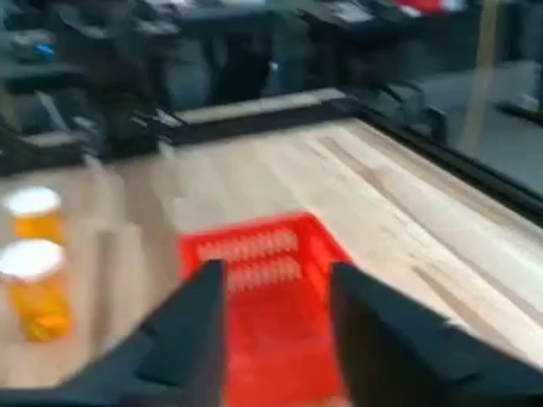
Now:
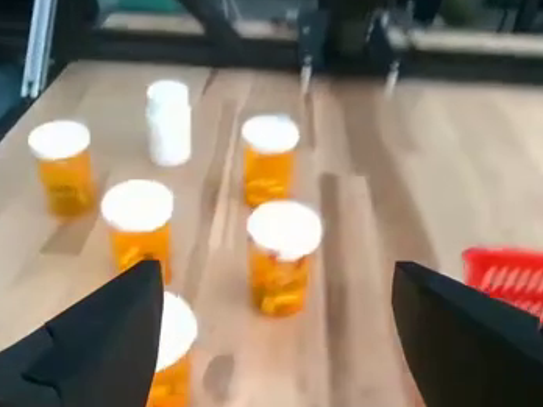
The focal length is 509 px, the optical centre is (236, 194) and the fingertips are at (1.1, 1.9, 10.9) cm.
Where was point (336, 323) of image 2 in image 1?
[100, 333]
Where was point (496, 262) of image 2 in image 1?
[200, 240]
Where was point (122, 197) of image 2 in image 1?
out of view
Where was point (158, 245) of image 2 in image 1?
out of view
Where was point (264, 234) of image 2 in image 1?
[7, 266]
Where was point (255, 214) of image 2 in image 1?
[2, 254]
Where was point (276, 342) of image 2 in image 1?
[47, 358]
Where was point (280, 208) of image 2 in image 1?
[25, 245]
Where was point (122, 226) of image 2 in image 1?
out of view
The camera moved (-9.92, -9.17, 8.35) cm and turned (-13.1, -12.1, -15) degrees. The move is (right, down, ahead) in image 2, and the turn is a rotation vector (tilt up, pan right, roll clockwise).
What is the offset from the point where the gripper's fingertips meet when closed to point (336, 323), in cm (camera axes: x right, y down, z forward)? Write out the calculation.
In image 1: (100, 333)
Lens distortion: small
With the camera's turn undone = (100, 333) rotated by (13.1, 12.1, 15) degrees = (198, 188)
Shift in x = 198 - 336 = -138 px
Pixels from centre = 198 - 236 = -38 px
Depth = (focal length * move right - pixels from centre * move ahead) / shift = (509 * (-9.92) - (-38) * 8.35) / (-138) = (-5049.28 - (-317.3)) / (-138) = -4731.98 / (-138) = 34.3 cm
Right of the camera = (x - centre x) * depth / focal length = (336 - 236) * 34.3 / 509 = 6.7 cm
Down from the camera = (y - centre y) * depth / focal length = (323 - 194) * 34.3 / 509 = 8.7 cm
Offset = (right, down, depth) - fingertips = (6.7, 8.7, 34.3) - (1.1, 1.9, 10.9) = (5.6, 6.8, 23.4) cm
Between the fingers? no
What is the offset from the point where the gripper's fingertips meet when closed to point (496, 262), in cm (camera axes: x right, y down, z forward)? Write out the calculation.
In image 1: (200, 240)
Lens distortion: small
With the camera's turn undone = (200, 240) rotated by (13.1, 12.1, 15) degrees = (312, 127)
Shift in x = 312 - 496 = -184 px
Pixels from centre = 312 - 236 = 76 px
Depth = (focal length * move right - pixels from centre * move ahead) / shift = (509 * (-9.92) - 76 * 8.35) / (-184) = (-5049.28 - 634.6) / (-184) = -5683.88 / (-184) = 30.9 cm
Right of the camera = (x - centre x) * depth / focal length = (496 - 236) * 30.9 / 509 = 15.8 cm
Down from the camera = (y - centre y) * depth / focal length = (262 - 194) * 30.9 / 509 = 4.1 cm
Offset = (right, down, depth) - fingertips = (15.8, 4.1, 30.9) - (1.1, 1.9, 10.9) = (14.7, 2.2, 20.0) cm
Between the fingers? no
